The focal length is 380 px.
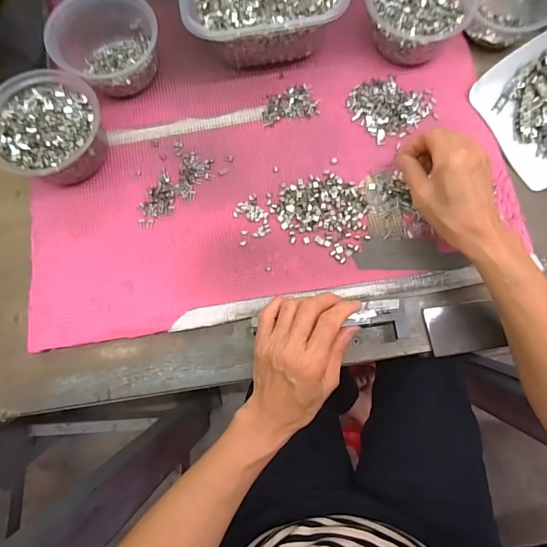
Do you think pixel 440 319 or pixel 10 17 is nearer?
pixel 440 319

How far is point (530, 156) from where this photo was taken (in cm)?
40.8

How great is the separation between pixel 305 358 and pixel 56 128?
33.0cm

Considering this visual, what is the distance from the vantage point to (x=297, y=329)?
0.331 metres

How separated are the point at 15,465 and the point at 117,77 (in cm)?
88.3

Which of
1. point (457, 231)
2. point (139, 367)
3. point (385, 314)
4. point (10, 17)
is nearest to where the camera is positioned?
point (457, 231)

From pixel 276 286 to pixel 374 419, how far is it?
0.958 ft

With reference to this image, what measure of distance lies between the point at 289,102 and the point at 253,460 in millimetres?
377

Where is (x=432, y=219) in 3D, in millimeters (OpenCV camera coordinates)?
(144, -49, 331)

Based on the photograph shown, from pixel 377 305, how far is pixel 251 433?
16.7cm

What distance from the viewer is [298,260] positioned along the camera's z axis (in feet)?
1.297

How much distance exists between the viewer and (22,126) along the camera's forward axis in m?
0.385

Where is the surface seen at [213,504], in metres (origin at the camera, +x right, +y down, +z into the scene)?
(-0.052, 0.203, 0.335)

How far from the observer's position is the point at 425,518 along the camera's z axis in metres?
0.480

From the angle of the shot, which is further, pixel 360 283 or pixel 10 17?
pixel 10 17

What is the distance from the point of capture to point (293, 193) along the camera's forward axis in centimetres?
40.7

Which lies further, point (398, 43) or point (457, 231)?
point (398, 43)

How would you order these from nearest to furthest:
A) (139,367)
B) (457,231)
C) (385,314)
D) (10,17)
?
(457,231)
(385,314)
(139,367)
(10,17)

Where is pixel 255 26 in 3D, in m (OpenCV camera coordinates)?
(-0.018, -0.255, 0.392)

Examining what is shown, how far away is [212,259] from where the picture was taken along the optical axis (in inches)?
15.86

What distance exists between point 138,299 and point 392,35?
392 mm

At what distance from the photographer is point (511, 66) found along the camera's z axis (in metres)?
0.412

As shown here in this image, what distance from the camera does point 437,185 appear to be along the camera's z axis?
0.321 m
